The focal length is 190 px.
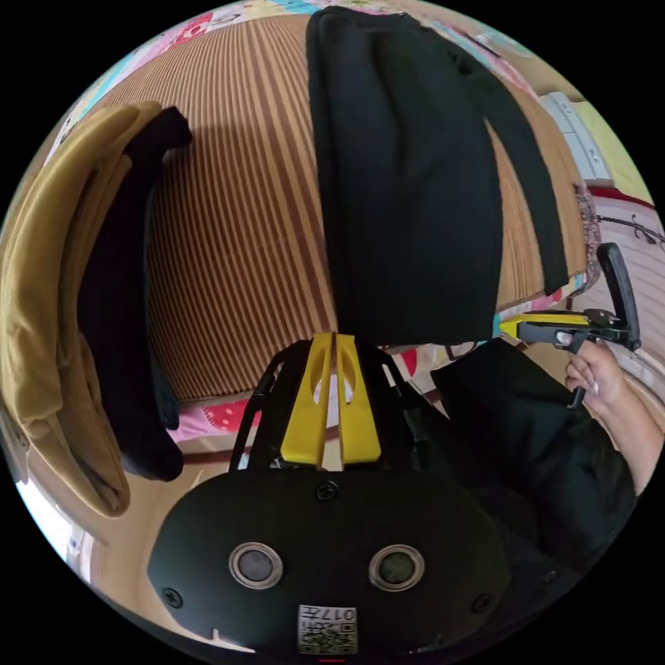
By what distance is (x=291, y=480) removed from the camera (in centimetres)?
4.8

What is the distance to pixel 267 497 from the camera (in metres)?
0.042

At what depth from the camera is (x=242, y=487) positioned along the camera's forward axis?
0.044 m

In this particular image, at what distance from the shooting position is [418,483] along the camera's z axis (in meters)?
0.046
